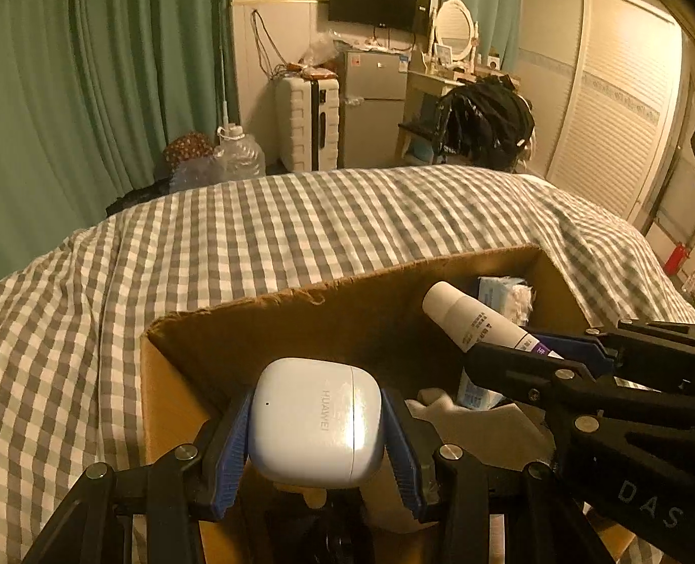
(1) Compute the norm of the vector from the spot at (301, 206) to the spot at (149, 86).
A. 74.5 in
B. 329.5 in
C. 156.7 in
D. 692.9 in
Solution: A
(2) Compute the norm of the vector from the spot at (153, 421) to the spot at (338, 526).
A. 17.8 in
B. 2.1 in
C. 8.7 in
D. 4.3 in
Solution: D
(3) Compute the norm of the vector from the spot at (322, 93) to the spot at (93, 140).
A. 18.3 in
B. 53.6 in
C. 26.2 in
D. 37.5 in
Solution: B
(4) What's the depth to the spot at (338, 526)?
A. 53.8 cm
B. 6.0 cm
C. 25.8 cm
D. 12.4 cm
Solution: D
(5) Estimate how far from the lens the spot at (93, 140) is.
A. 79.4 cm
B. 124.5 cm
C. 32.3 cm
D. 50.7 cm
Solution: B
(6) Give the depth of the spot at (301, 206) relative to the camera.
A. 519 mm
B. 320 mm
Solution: B
